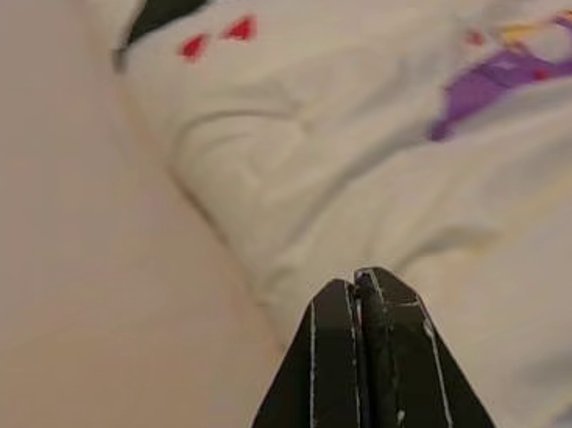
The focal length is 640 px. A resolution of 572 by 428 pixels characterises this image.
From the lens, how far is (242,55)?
0.388 meters

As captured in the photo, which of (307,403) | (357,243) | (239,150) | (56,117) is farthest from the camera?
(56,117)

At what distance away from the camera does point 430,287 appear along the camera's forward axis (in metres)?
0.249

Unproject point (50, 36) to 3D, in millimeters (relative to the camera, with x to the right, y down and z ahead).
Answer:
(-188, -142, 526)

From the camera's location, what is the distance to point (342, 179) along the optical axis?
30.9 cm

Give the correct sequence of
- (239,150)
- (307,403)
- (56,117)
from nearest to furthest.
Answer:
1. (307,403)
2. (239,150)
3. (56,117)

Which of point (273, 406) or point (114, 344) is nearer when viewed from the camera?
point (273, 406)

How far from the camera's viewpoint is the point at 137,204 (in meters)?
0.413

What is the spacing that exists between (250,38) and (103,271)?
0.547 ft

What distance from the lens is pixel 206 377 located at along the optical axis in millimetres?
344

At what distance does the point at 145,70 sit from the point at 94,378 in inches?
7.97

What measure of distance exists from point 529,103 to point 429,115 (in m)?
0.049

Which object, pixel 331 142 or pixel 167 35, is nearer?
pixel 331 142

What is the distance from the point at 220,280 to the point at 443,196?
0.501 feet

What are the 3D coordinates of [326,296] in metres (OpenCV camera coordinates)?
(0.006, 0.012, 0.093)

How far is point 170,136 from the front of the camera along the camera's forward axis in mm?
410

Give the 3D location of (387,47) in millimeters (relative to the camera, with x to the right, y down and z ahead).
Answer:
(57, -94, 363)

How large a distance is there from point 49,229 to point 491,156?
0.269 m

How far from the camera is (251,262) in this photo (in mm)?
341

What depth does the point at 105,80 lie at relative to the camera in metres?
0.482

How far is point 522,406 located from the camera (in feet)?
0.663

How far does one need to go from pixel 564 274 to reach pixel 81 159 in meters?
0.320

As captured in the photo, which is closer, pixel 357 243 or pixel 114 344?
pixel 357 243
